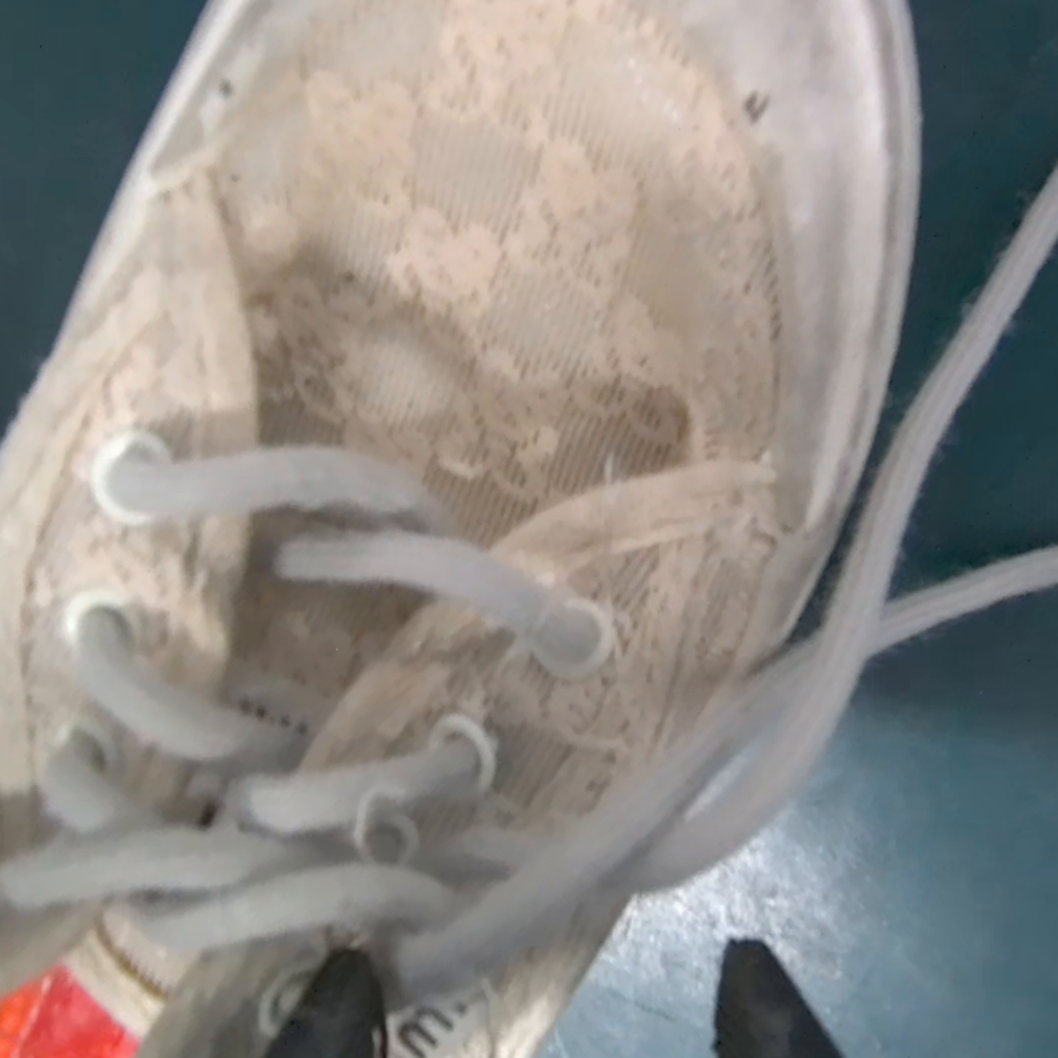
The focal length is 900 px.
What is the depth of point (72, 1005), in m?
0.11
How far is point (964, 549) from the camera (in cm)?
14.0
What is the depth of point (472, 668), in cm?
9.9
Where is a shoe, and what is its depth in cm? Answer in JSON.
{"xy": [365, 423], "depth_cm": 11.4}
